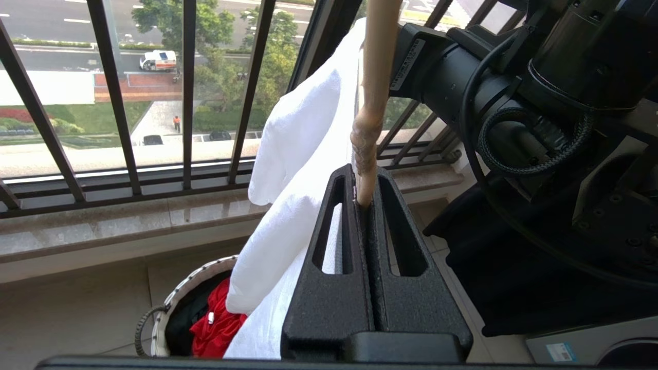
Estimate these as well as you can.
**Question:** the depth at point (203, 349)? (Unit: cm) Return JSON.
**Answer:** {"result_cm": 73.8}

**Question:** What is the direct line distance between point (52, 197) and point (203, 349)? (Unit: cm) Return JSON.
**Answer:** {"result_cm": 44.9}

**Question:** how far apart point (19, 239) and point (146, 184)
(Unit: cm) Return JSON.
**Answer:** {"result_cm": 25.4}

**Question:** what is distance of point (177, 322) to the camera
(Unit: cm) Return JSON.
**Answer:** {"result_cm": 72.1}

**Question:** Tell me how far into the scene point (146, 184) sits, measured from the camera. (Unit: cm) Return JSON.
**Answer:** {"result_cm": 77.8}

